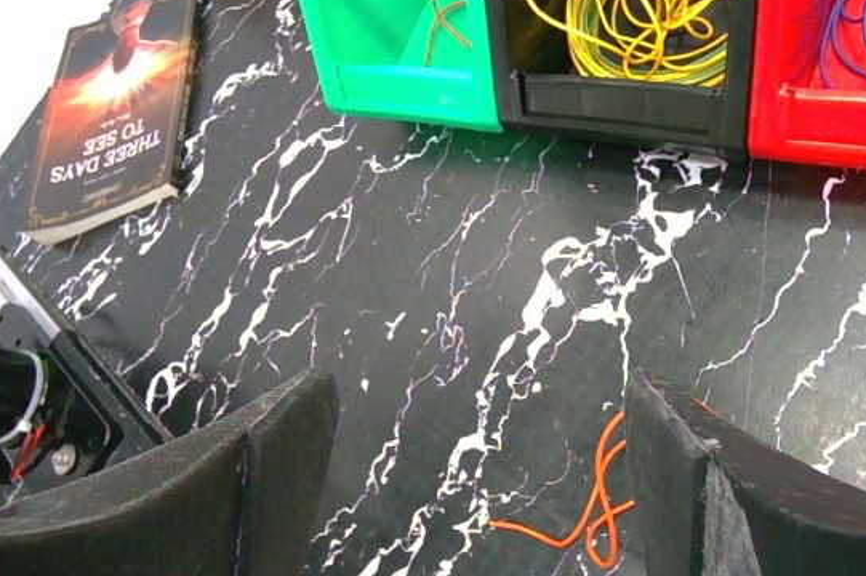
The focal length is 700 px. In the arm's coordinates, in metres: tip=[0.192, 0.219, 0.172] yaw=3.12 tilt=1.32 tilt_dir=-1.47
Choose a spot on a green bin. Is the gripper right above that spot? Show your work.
Green bin: pixel (367, 16)
Spot straight below the gripper: (667, 488)
Offset right in the picture: about -0.132 m
Offset up in the picture: about 0.269 m
Picture right, in the arm's axes = (cos(yaw), sin(yaw)) = (cos(3.12), sin(3.12)) = (-1.000, 0.022)
Picture up, in the arm's axes = (-sin(yaw), cos(yaw)) = (-0.022, -1.000)
Move = offset right * picture right + offset up * picture up = -0.132 * (-1.000, 0.022) + 0.269 * (-0.022, -1.000) = (0.126, -0.272) m
Target = tip + move = (0.192, 0.219) + (0.126, -0.272) = (0.318, -0.053) m
Distance to move = sqrt(0.126^2 + (-0.272)^2) = 0.300 m
Lined up (within 0.02 m)? 0.300 >= 0.02, so no
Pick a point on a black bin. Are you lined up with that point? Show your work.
Black bin: pixel (551, 100)
Spot straight below the gripper: (667, 488)
Offset right in the picture: about -0.024 m
Offset up in the picture: about 0.172 m
Picture right, in the arm's axes = (cos(yaw), sin(yaw)) = (cos(3.12), sin(3.12)) = (-1.000, 0.022)
Picture up, in the arm's axes = (-sin(yaw), cos(yaw)) = (-0.022, -1.000)
Move = offset right * picture right + offset up * picture up = -0.024 * (-1.000, 0.022) + 0.172 * (-0.022, -1.000) = (0.020, -0.173) m
Target = tip + move = (0.192, 0.219) + (0.020, -0.173) = (0.212, 0.046) m
Distance to move = sqrt(0.020^2 + (-0.173)^2) = 0.174 m
Lined up (within 0.02 m)? 0.174 >= 0.02, so no
